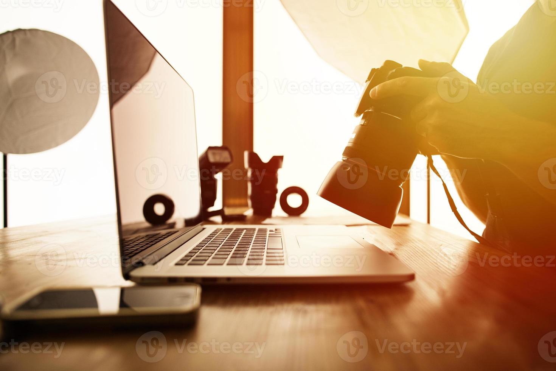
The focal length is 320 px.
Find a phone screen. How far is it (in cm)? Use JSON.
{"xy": [112, 300], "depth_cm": 23.7}
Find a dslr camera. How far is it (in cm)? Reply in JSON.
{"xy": [376, 152], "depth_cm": 39.0}
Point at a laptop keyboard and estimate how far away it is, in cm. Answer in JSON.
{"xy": [238, 248], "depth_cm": 35.6}
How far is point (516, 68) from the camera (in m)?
0.53
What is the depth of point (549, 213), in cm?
48.6
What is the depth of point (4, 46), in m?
0.57
